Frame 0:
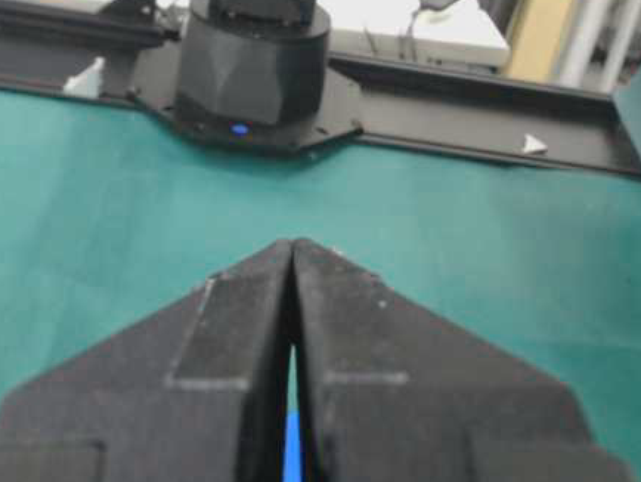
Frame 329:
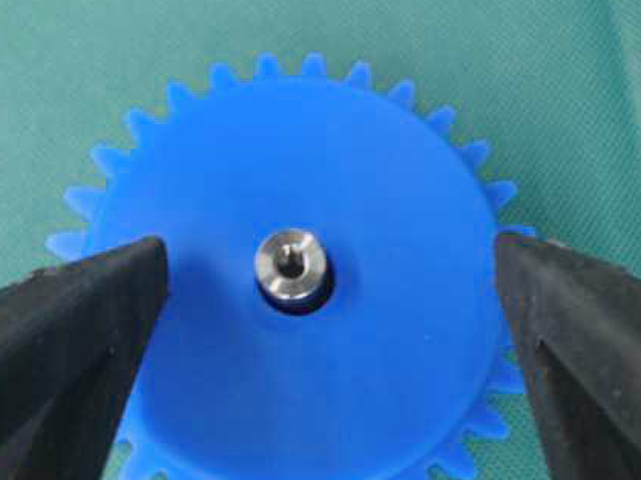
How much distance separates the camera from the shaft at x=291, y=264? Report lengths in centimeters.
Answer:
Approximately 16.4 centimeters
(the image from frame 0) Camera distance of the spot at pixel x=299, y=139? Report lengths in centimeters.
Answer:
Approximately 75.6 centimeters
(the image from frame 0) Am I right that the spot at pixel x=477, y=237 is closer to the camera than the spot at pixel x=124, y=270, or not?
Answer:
No
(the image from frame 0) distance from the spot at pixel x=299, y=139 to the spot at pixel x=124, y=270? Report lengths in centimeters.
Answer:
Approximately 20.3 centimeters
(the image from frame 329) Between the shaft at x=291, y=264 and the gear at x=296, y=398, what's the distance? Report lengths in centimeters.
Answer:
Approximately 2.2 centimeters
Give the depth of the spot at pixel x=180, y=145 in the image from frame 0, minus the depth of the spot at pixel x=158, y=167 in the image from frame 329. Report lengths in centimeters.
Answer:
60.3 centimeters
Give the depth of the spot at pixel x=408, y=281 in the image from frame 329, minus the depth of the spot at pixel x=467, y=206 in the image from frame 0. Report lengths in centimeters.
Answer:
-59.4 centimeters
